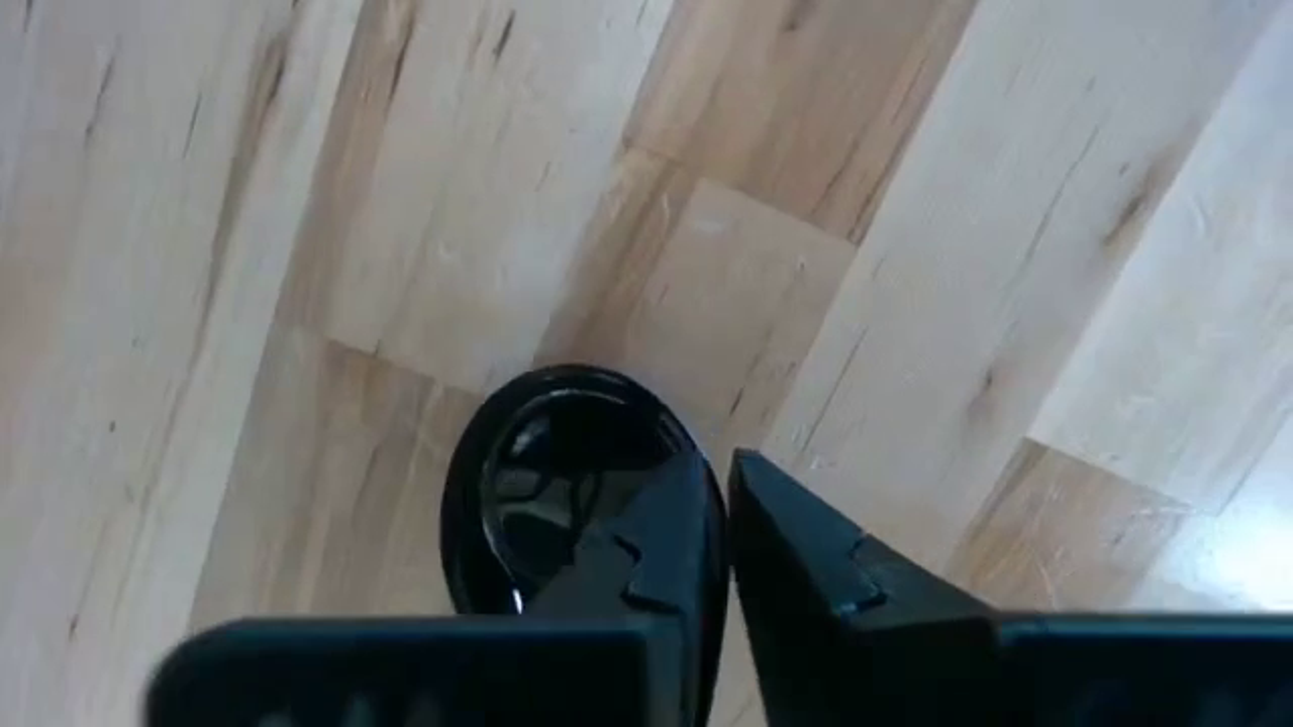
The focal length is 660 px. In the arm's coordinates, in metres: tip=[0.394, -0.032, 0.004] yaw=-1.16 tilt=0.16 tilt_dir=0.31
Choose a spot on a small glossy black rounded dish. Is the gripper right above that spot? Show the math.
Small glossy black rounded dish: pixel (556, 475)
Going straight down, the gripper lands at: (714, 452)
Gap right in the image: about -0.028 m
Gap up in the image: about -0.002 m
Image right, in the arm's axes = (cos(yaw), sin(yaw)) = (cos(-1.16), sin(-1.16)) = (0.399, -0.917)
Image up, in the arm's axes = (-sin(yaw), cos(yaw)) = (0.917, 0.399)
Move = gap right * image right + gap up * image up = -0.028 * (0.399, -0.917) + (-0.002) * (0.917, 0.399) = (-0.013, 0.025) m
Goal = tip + move = (0.394, -0.032) + (-0.013, 0.025) = (0.381, -0.007) m
Length of the move = sqrt((-0.013)^2 + 0.025^2) = 0.028 m
Lined up (within 0.02 m)? 0.028 >= 0.02, so no
